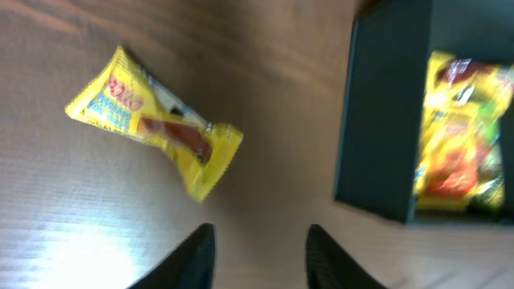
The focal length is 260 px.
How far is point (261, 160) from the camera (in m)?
0.223
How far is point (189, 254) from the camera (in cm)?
6.8
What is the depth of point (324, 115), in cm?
24.9
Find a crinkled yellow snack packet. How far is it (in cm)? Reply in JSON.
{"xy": [124, 103], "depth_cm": 15.6}
